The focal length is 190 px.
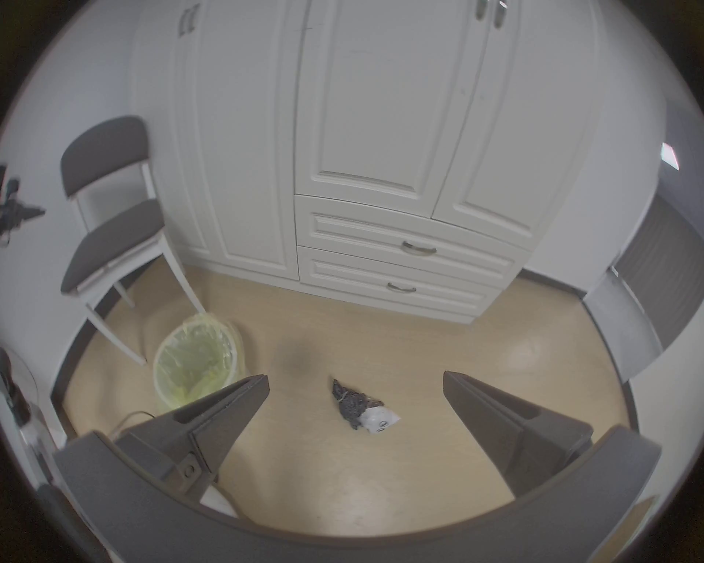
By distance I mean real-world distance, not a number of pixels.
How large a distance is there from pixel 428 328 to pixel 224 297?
0.912 m

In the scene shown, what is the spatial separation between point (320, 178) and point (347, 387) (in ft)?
2.072

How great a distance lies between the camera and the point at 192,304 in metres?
0.682

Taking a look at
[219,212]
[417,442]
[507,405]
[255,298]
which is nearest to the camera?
[507,405]

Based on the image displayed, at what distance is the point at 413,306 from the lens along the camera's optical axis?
0.769 meters

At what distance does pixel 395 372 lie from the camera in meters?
0.624

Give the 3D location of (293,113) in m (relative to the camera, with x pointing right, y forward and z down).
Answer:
(-0.144, 0.355, -0.409)

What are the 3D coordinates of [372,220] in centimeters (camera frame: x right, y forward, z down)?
(5.7, 52.9, -17.5)

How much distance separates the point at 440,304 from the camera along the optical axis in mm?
726

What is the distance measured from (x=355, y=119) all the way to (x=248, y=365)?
0.787 metres

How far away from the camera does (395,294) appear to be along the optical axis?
0.726 m

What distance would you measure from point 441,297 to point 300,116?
2.438ft

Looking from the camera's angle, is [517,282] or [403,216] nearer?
[403,216]

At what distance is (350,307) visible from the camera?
80.8 cm

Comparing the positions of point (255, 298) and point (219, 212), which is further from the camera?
point (255, 298)

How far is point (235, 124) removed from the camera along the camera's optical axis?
37.4cm

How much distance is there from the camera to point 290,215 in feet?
1.842

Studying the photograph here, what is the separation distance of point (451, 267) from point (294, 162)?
22.75 inches

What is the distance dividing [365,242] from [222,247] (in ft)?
1.985

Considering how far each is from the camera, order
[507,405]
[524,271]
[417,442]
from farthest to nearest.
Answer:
[524,271]
[417,442]
[507,405]

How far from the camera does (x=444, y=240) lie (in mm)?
533

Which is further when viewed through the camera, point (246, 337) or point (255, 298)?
point (255, 298)

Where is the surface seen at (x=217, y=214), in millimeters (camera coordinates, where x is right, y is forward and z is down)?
(-500, 590, -250)
